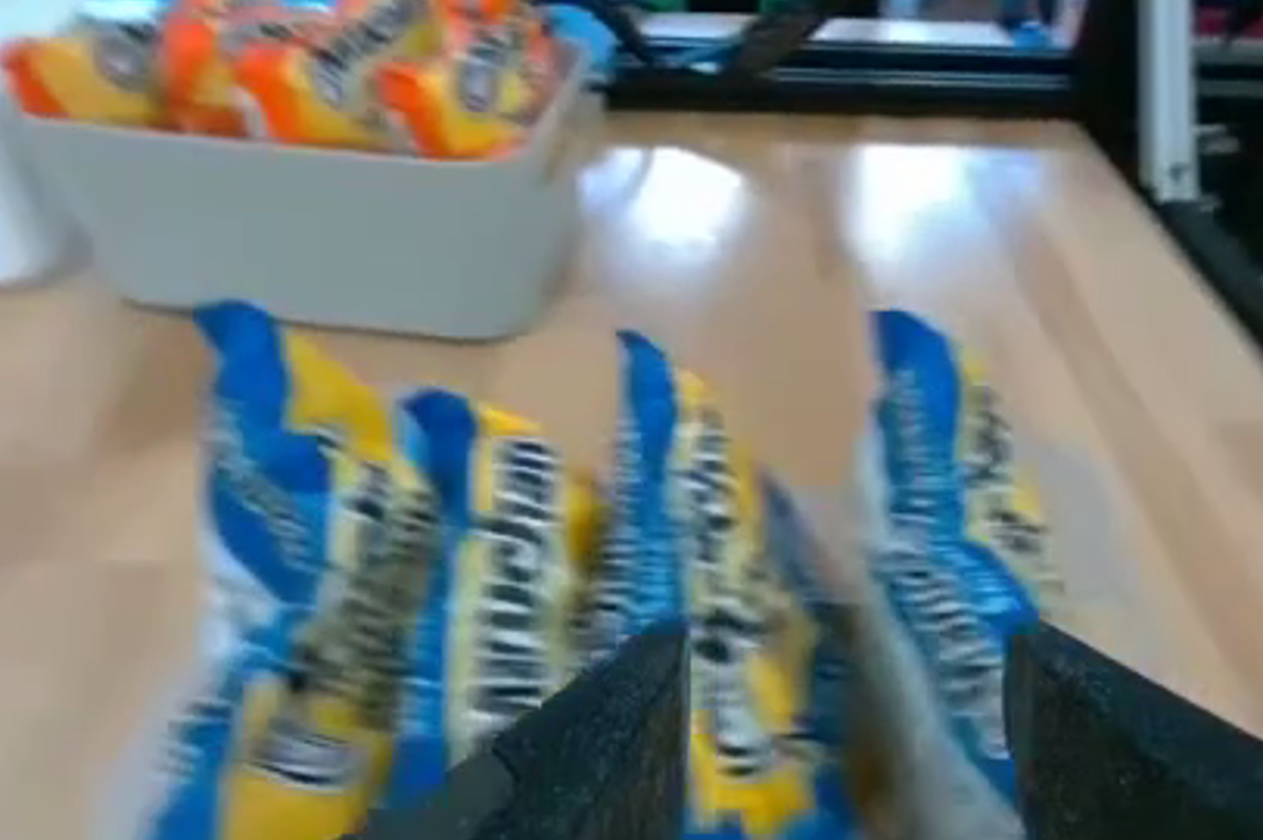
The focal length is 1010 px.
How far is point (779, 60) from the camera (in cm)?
59.4
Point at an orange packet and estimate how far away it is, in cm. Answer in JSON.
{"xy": [309, 82], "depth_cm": 35.2}
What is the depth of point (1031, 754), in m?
0.10
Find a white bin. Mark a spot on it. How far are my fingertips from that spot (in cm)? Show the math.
Where the fingertips would meet: at (842, 658), depth ≈ 11.0 cm
White bin: at (371, 241), depth ≈ 37.9 cm
Ahead = object depth − fingertip depth = 37.9 − 11.0 = 26.9 cm
Right of the fingertips ≈ -15.3 cm
Down from the fingertips ≈ -11.0 cm
Total distance = √(ahead² + right² + down²) = √(26.9² + (-15.3)² + (-11.0)²) = 32.8 cm
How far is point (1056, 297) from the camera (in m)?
0.47
